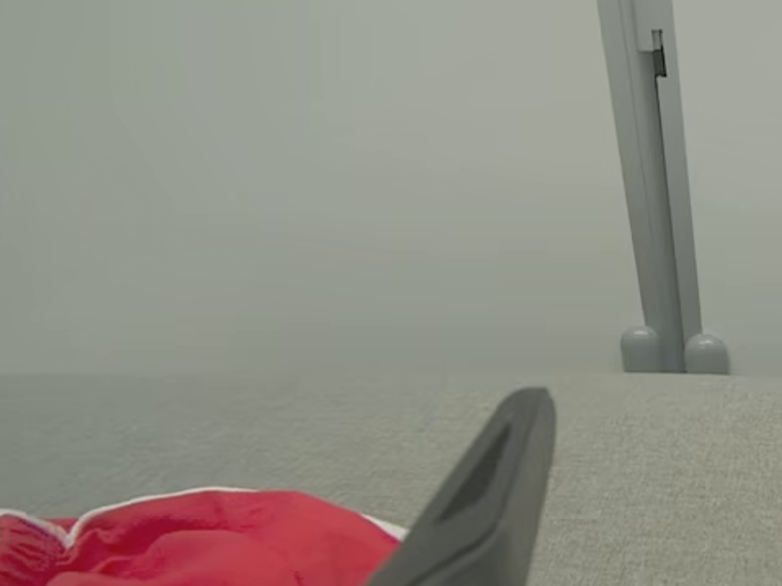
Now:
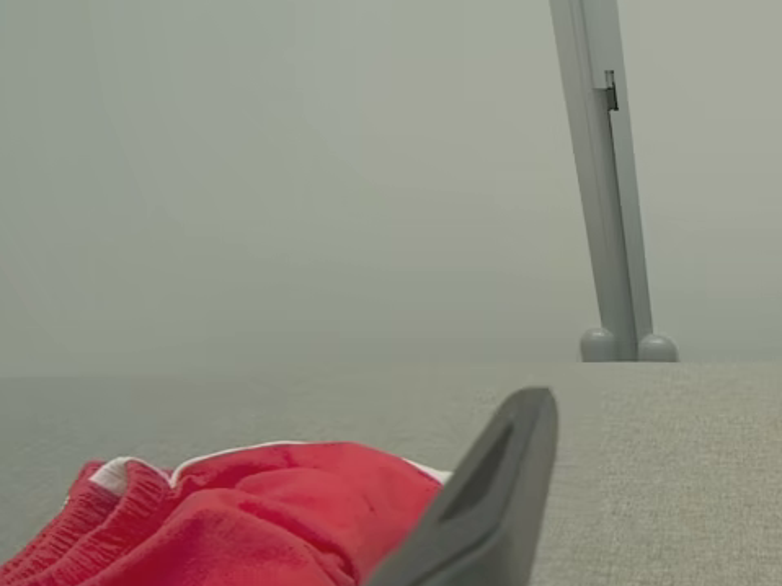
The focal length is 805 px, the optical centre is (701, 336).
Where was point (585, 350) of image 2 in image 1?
[625, 349]
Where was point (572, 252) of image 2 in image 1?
[612, 241]
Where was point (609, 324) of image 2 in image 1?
[653, 321]
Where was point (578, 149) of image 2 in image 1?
[620, 124]
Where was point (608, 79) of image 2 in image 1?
[655, 40]
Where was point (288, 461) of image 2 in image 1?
[218, 515]
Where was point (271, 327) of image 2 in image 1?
[288, 320]
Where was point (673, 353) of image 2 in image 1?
[723, 355]
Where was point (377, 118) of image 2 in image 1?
[398, 89]
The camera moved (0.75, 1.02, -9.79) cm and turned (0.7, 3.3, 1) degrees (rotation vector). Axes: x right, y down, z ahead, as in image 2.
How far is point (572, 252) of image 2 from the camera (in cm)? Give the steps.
In image 1: (612, 241)
Lens distortion: small
Without the rotation = (612, 241) rotated by (-0.7, -3.3, -1) degrees = (563, 252)
Shift in x = 563 - 572 = -9 px, too small to triangulate
Estimated depth ≈ 82.4 cm
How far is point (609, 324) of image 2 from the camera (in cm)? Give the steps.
In image 1: (653, 321)
Lens distortion: small
Without the rotation = (653, 321) rotated by (-0.7, -3.3, -1) degrees = (606, 332)
Shift in y = 332 - 324 = 8 px, too small to triangulate
Estimated depth ≈ 85.8 cm
